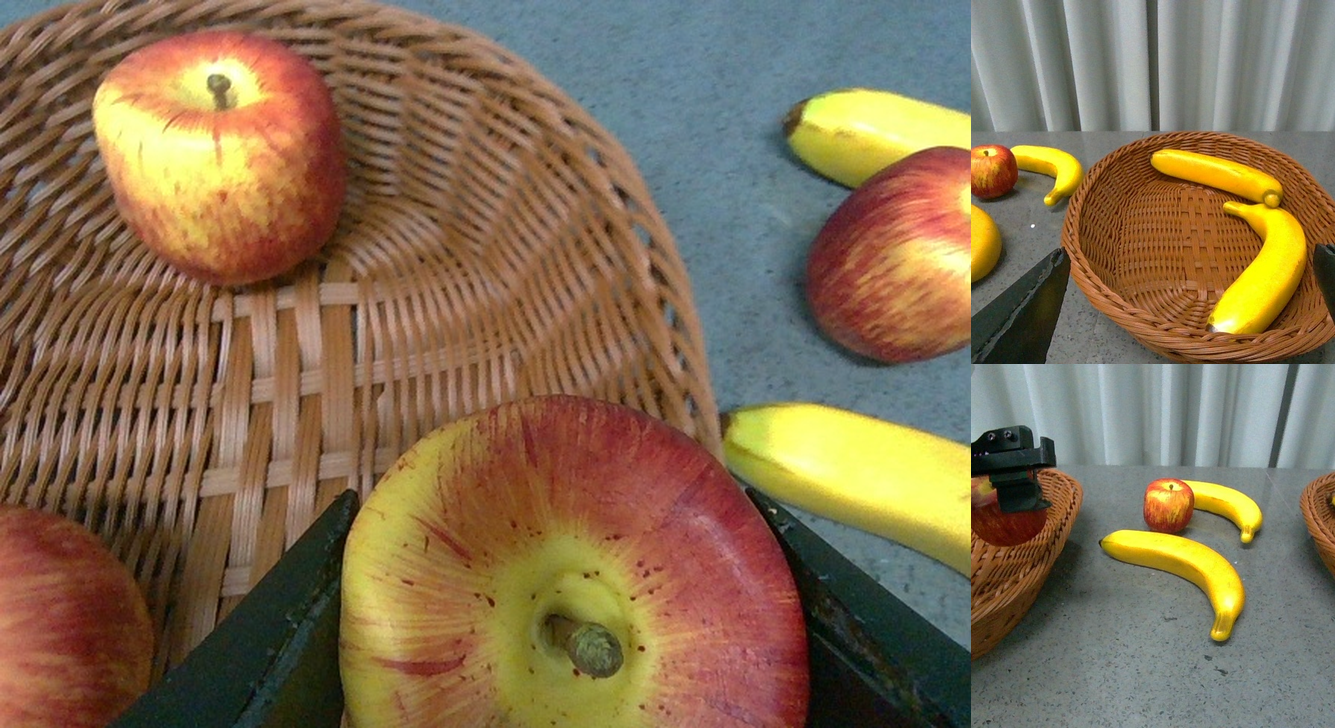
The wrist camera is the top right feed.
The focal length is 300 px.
the spot at (1087,322) z distance from camera (centimetres): 25.4
the spot at (1240,120) depth value (centimetres): 66.7
the curved banana seen at (1267,269) camera depth (centimetres): 23.9
the straight banana seen at (1217,174) depth estimate (centimetres): 38.3
the spot at (1187,40) / the straight banana seen at (1217,174) distance (centimetres): 33.5
the spot at (1187,40) distance from lens (centimetres): 58.7
true distance the curved banana seen at (1267,269) to the spot at (1041,257) (centimetres): 22.7
depth of the spot at (1295,90) (centimetres): 62.4
